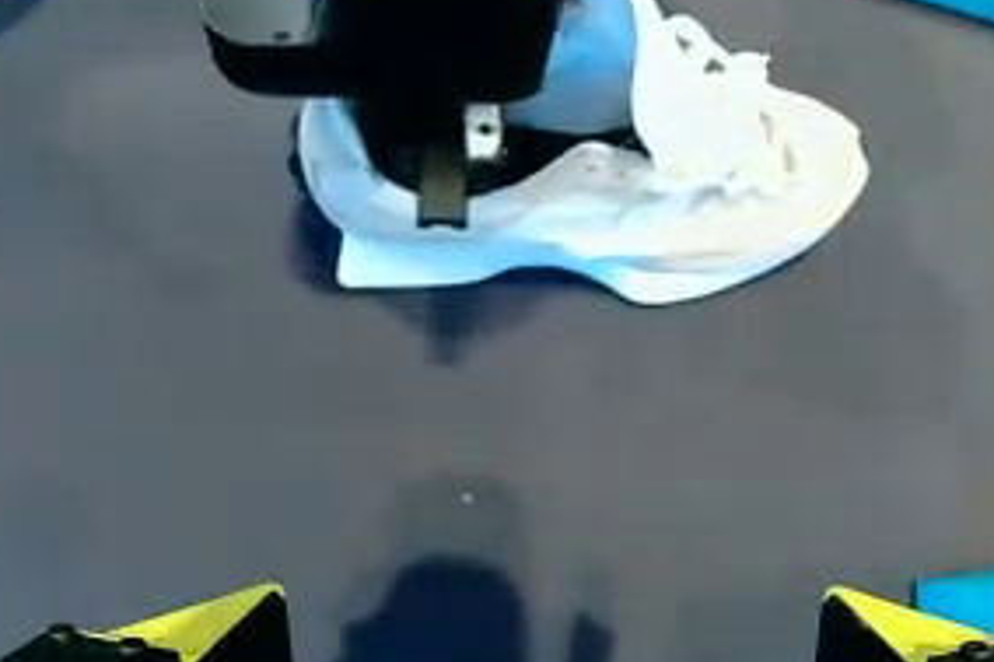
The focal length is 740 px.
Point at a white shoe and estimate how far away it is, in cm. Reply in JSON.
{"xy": [754, 169], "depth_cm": 32.5}
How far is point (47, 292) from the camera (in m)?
0.346
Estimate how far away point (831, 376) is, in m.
0.386
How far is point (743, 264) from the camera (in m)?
0.354
